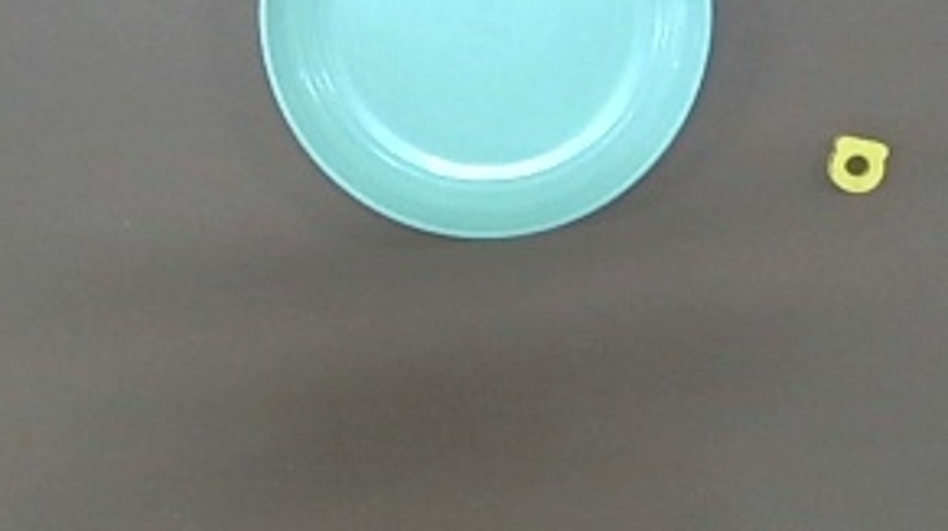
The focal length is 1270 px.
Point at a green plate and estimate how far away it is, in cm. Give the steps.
Position in the image: (487, 8)
Edge pixels: (262, 13), (711, 13)
Size in the image = 711 - 262 = 449 px
Real size ~ 19.6 cm
Distance from the camera = focal length * real size / size in the image = 1270 * 19.6 / 449 = 55.4 cm
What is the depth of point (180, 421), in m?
0.599
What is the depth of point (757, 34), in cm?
57.8
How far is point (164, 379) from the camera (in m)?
0.596
